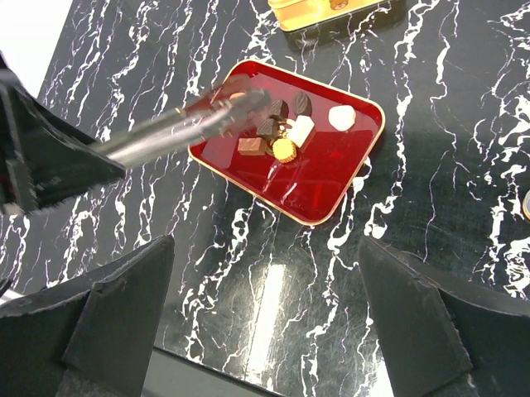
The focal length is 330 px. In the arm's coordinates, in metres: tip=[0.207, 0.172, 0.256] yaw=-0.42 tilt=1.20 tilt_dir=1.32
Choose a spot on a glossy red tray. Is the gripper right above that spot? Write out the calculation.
Glossy red tray: pixel (306, 188)
Where the gripper would land: (350, 277)
Offset right in the image ≈ -0.044 m
Offset up in the image ≈ 0.111 m
Image right, in the arm's axes = (cos(yaw), sin(yaw)) = (cos(-0.42), sin(-0.42)) = (0.913, -0.408)
Image up, in the arm's axes = (-sin(yaw), cos(yaw)) = (0.408, 0.913)
Move = offset right × image right + offset up × image up = -0.044 × (0.913, -0.408) + 0.111 × (0.408, 0.913) = (0.005, 0.119) m
New position = tip + move = (0.207, 0.172) + (0.005, 0.119) = (0.212, 0.291) m
Length of the move = √(0.005² + 0.119²) = 0.119 m
Lined up (within 0.02 m)? 0.119 ≥ 0.02, so no
